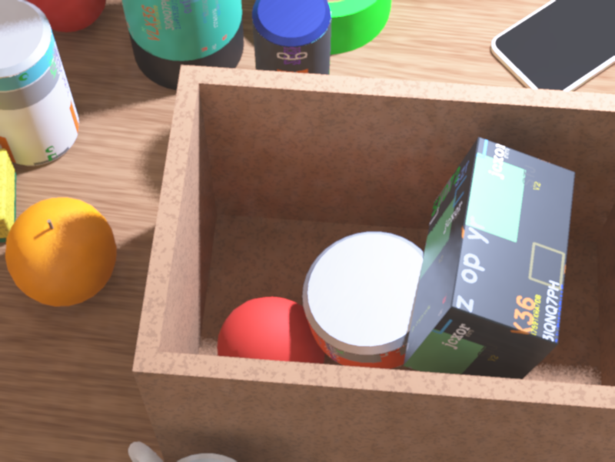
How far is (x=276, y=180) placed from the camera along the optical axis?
0.827 m

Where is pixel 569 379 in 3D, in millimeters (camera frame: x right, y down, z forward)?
(178, 101, 818)

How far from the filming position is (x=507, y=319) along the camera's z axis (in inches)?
25.57

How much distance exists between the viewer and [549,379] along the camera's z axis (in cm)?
81.9

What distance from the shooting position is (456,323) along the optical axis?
0.655m

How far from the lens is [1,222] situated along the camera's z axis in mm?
844

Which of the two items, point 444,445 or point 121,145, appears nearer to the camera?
point 444,445

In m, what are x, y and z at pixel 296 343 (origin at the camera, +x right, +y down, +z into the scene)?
(-0.007, 0.071, 0.761)

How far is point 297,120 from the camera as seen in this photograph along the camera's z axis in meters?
0.758

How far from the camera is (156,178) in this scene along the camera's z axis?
896 millimetres

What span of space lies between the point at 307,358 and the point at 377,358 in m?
0.053

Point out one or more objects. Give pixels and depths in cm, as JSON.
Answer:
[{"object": "can", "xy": [364, 299], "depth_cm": 74.2}]

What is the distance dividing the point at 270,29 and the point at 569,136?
207mm

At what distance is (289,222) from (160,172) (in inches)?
4.19

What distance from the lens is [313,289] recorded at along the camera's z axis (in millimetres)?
751

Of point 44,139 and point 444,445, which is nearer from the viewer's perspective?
point 444,445

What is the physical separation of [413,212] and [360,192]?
0.045 meters
